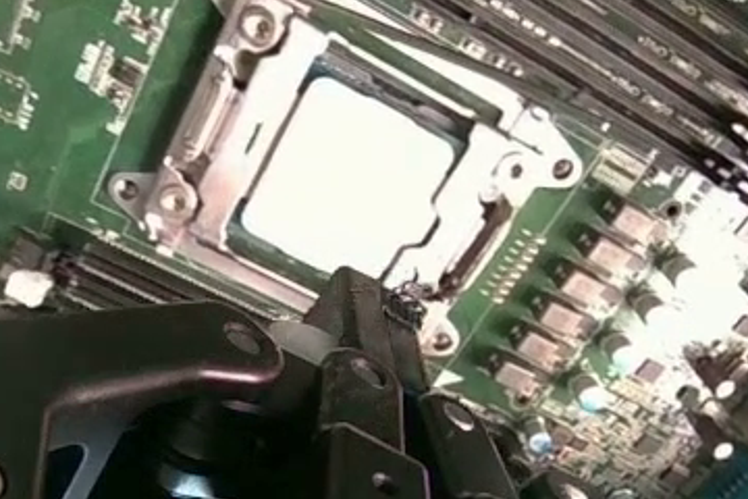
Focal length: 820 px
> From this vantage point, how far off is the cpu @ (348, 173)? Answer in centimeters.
about 19.8 cm
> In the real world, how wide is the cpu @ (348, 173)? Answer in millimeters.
about 42 mm
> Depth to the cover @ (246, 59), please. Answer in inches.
about 7.4 in
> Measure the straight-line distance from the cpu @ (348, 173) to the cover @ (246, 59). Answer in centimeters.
about 3.5 cm
